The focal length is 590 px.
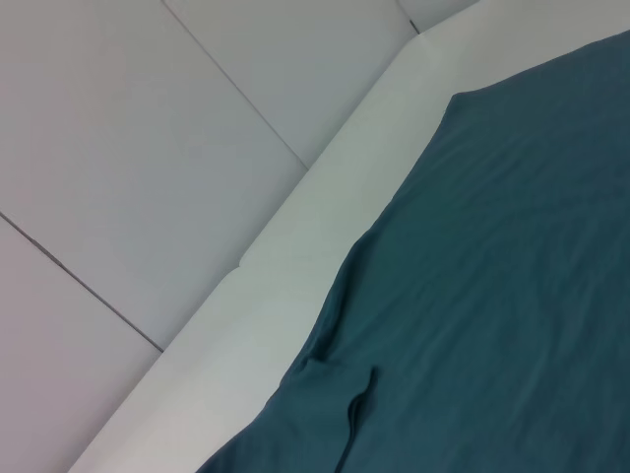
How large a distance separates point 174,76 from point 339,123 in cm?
29.7

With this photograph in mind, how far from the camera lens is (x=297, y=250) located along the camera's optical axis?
29.62 inches

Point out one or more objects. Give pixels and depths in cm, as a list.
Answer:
- shirt (513, 296): 41.0 cm

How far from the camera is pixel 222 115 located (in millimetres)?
902

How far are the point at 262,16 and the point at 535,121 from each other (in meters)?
0.53

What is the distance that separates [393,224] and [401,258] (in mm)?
71

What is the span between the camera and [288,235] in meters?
0.81

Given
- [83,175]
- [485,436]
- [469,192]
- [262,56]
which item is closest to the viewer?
[485,436]

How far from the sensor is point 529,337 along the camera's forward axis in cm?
37.1

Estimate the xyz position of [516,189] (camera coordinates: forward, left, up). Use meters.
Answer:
(0.504, -0.165, 0.042)

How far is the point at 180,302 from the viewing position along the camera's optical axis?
85.7 centimetres

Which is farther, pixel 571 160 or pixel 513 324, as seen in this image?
pixel 571 160

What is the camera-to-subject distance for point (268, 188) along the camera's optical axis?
0.94 metres

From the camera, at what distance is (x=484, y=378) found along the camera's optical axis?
0.37 m

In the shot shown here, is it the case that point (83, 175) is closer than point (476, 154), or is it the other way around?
point (476, 154)

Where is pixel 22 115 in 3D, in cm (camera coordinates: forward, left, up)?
(74.5, 36.9, 15.3)

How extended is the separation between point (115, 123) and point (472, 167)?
48.9 centimetres

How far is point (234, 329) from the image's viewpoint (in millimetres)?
709
